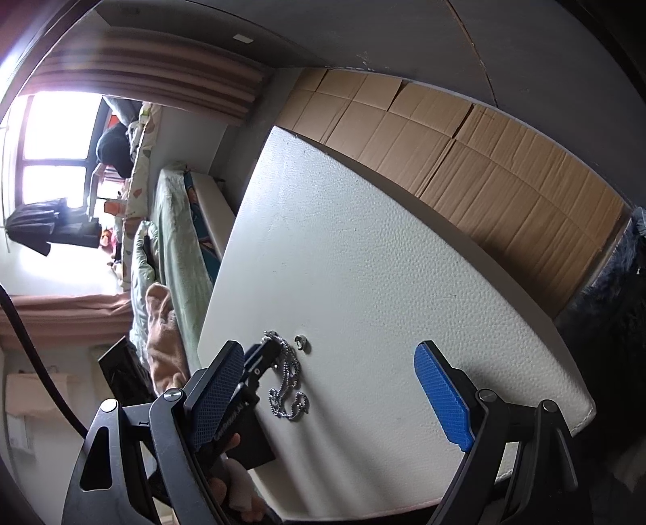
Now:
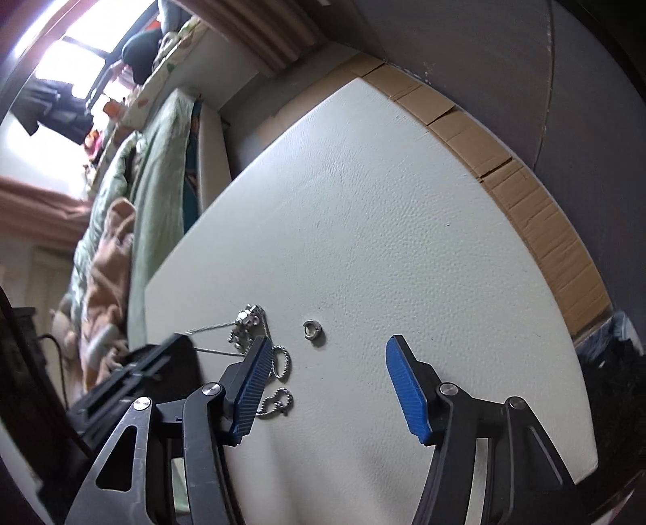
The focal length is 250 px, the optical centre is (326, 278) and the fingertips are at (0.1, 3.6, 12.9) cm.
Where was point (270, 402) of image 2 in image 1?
[296, 405]
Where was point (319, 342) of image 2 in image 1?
[308, 351]
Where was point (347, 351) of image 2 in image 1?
[340, 354]
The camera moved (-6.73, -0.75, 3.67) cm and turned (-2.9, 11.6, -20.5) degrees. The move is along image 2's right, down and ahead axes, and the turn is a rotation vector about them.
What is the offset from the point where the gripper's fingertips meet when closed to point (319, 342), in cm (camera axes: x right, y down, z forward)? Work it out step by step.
Same point in image 1: (308, 351)
Lens distortion: small
Corrected for the turn = (308, 351) rotated by (2.9, -11.6, 20.5) degrees = (234, 320)
Parallax in x = 234 - 319 = -85 px
Pixels from centre = 234 - 326 = -92 px
Depth = (focal length * move right - pixels from centre * move ahead) / parallax = (250 * (-6.73) - (-92) * 3.67) / (-85) = (-1682.5 - (-337.64)) / (-85) = -1344.86 / (-85) = 15.8 cm
Right of the camera ~ -0.5 cm
Down from the camera ~ 4.2 cm
From the fingertips = (right, down, depth) - fingertips = (-0.5, 4.2, 15.8) - (0.1, 3.6, 12.9) = (-0.6, 0.6, 2.9) cm
Between the fingers? no
